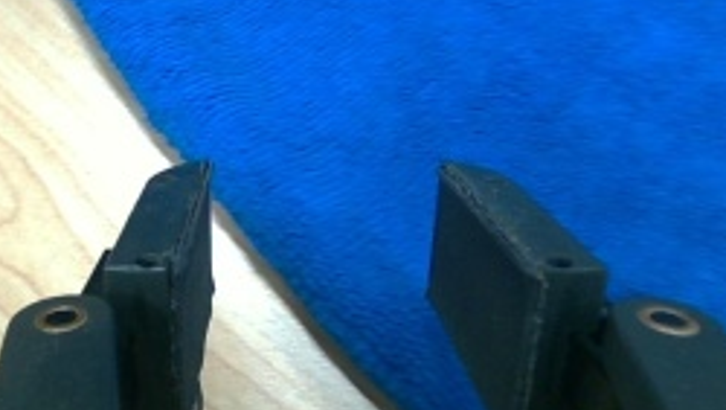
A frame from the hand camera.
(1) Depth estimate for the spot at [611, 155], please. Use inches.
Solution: 5.9 inches
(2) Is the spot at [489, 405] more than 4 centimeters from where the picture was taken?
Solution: yes
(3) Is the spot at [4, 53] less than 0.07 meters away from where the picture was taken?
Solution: no
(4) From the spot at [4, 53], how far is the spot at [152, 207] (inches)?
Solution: 4.0 inches
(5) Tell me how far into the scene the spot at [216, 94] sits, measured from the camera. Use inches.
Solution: 5.8 inches
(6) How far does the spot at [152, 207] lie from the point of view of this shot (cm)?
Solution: 8.2 centimeters
